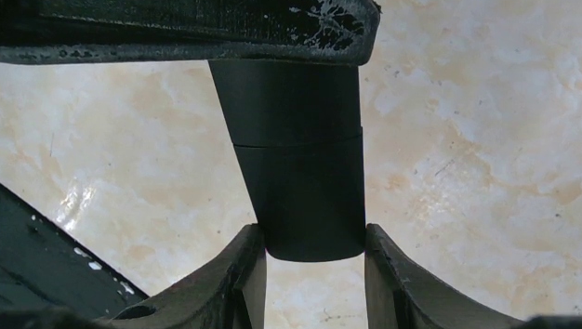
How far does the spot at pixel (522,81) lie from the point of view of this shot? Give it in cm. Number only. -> 24
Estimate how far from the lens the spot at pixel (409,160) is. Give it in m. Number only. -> 0.27
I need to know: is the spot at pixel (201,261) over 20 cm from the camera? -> yes
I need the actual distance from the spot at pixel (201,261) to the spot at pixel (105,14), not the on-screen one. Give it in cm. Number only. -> 27
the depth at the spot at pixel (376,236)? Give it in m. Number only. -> 0.12
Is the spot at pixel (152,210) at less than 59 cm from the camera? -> yes
